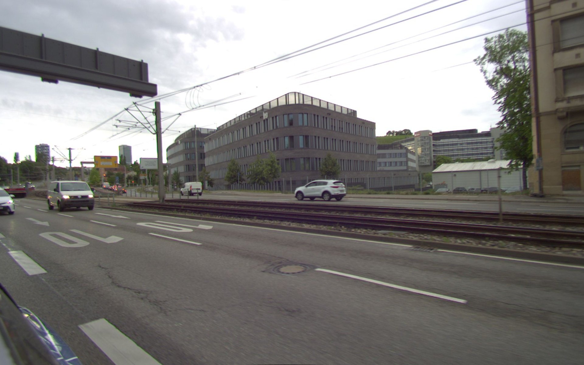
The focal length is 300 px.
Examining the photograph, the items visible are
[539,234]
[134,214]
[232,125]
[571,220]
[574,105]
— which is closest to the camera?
[539,234]

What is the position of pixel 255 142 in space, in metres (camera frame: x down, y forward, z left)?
(-7.18, 57.04, 5.90)

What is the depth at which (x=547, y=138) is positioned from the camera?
20984 millimetres

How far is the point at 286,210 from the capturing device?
1589 cm

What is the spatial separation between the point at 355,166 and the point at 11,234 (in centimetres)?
5734

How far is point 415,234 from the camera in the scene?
7620 mm

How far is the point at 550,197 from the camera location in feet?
66.0

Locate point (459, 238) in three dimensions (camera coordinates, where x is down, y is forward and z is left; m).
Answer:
(1.29, 7.02, -3.98)

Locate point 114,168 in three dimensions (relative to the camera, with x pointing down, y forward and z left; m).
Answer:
(-2.74, 65.85, 37.54)

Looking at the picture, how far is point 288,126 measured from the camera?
5076 centimetres

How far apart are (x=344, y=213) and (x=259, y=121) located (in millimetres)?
44869

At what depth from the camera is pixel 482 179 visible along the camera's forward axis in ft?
226

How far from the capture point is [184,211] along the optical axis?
1692cm

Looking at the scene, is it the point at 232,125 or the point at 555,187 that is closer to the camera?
the point at 555,187

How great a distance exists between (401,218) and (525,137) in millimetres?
36658

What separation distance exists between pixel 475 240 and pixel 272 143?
47.0 metres

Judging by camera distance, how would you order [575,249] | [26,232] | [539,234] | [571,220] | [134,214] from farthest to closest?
1. [134,214]
2. [26,232]
3. [571,220]
4. [539,234]
5. [575,249]

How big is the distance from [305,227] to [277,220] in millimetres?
2755

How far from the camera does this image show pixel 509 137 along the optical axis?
121 feet

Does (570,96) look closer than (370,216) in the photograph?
No

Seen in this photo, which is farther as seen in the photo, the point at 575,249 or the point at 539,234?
the point at 539,234

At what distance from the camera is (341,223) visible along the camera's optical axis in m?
9.97

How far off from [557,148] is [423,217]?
1685cm
